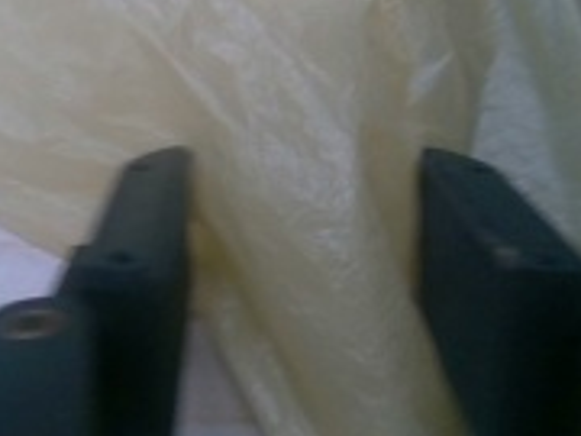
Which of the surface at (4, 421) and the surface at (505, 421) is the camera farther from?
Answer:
surface at (505, 421)
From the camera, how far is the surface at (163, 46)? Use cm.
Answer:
13.1
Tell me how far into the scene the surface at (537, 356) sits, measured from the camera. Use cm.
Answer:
7.9
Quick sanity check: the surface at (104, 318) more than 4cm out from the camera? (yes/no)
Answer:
Yes
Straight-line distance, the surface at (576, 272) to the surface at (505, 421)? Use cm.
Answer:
1.9
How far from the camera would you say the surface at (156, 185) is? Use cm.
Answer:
9.4
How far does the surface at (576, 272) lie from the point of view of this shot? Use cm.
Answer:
7.6
